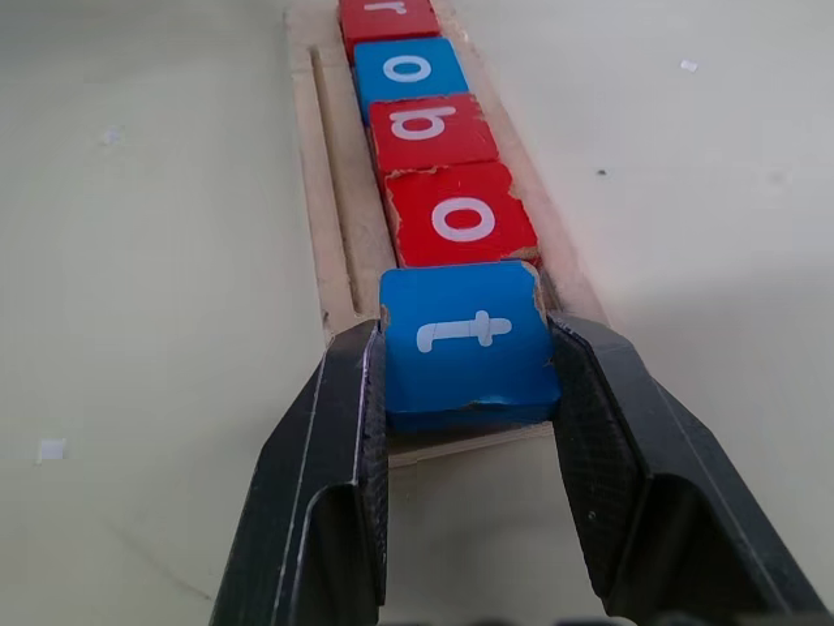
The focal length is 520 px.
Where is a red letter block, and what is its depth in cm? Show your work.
Position in the image: (424, 133)
Edge pixels: (373, 140), (487, 124)
Apparent size = √((487 − 373)² + (140 − 124)²) = 115 px
Real size ≈ 3.0 cm
Depth = focal length × real size / apparent size = 520 × 3.0 / 115 = 13.6 cm
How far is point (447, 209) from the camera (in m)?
0.118
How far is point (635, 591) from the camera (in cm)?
6.5
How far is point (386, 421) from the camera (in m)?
0.089
